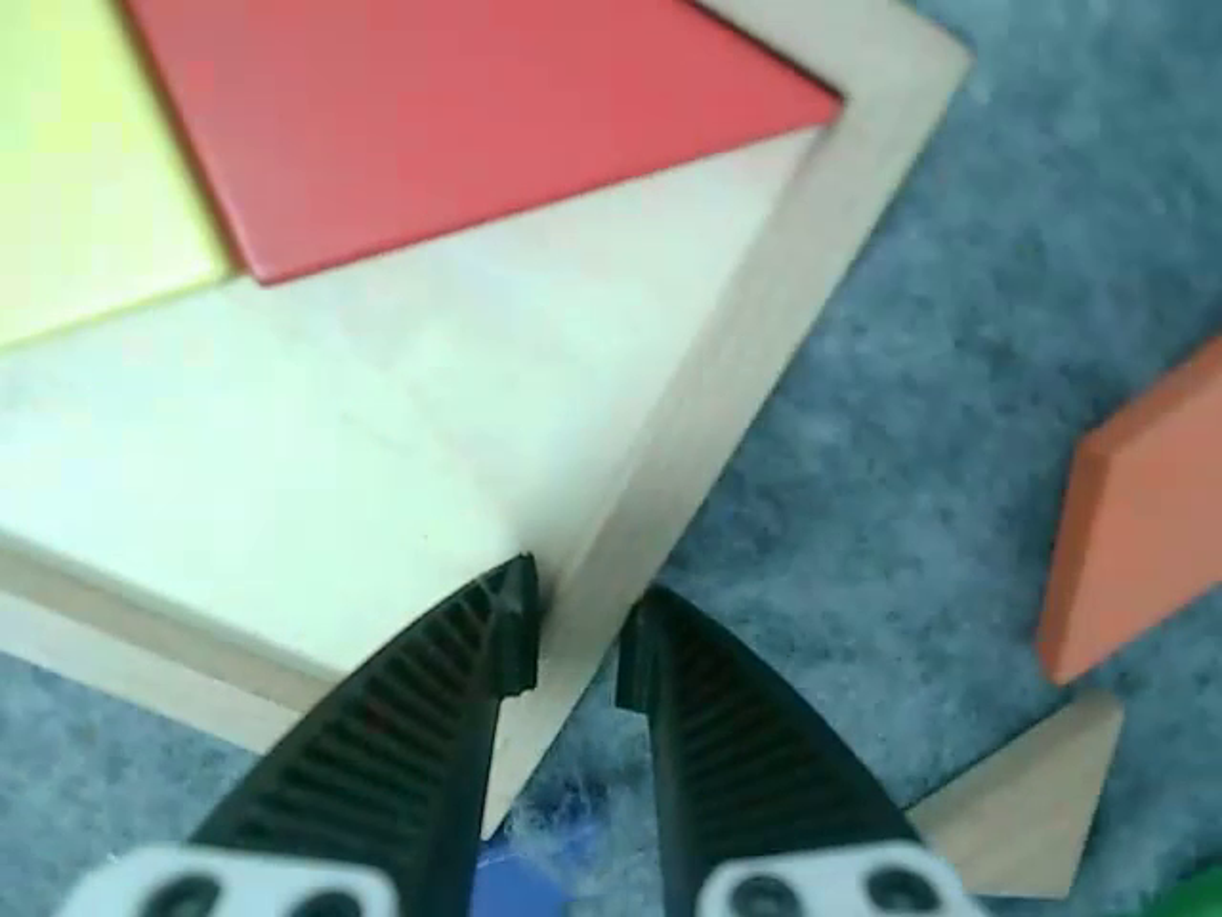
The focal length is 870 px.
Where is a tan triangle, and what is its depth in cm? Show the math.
Location: (1033, 826)
Edges: (1005, 746), (1079, 857)
Span in the image = sqrt((1079 - 1005)**2 + (857 - 746)**2) = 133 px
True span ~ 2.1 cm
Distance = focal length * true span / span in the image = 870 * 2.1 / 133 = 13.7 cm
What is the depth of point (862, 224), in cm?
10.1
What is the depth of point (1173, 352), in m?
0.112
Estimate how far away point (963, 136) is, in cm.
10.3
